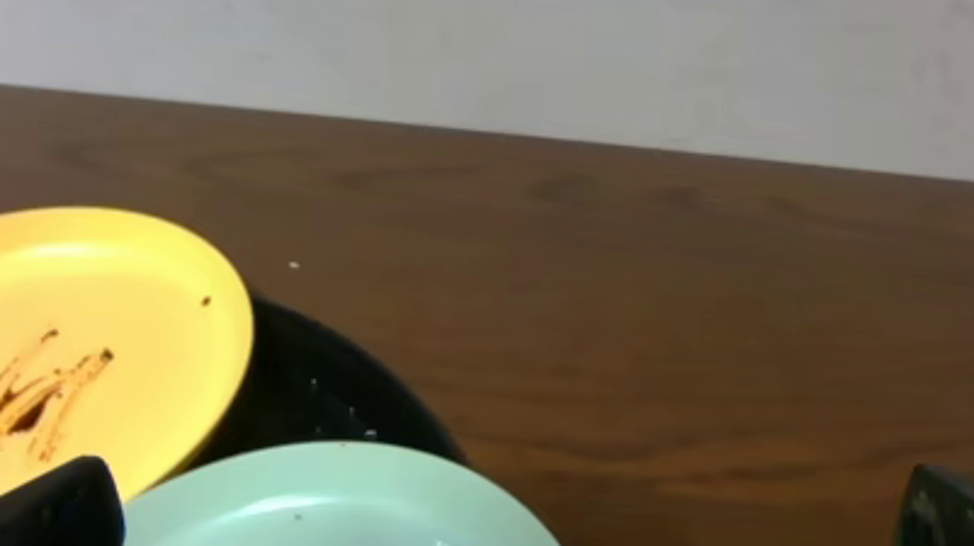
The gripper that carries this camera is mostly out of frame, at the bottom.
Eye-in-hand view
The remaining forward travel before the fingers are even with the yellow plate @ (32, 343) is 21.2 centimeters.
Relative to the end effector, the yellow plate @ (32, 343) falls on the left.
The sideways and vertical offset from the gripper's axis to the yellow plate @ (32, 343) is 19.9 centimeters left and 10.5 centimeters down.
